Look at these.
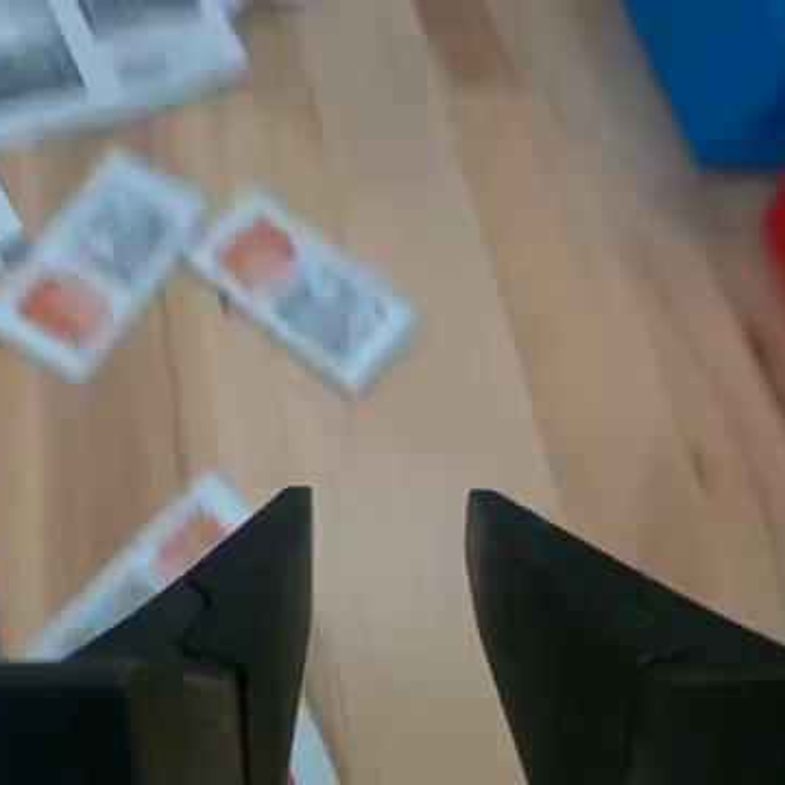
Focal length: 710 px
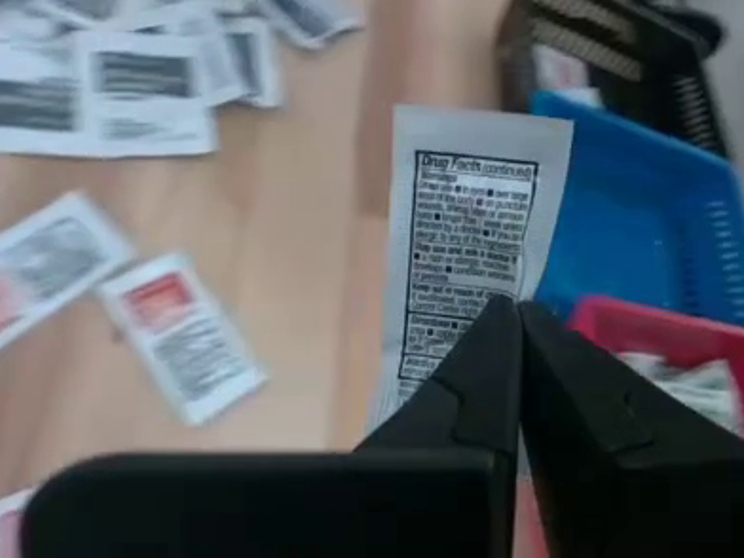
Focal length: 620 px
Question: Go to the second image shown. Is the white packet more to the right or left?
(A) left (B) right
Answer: A

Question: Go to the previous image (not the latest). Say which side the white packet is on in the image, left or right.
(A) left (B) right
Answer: A

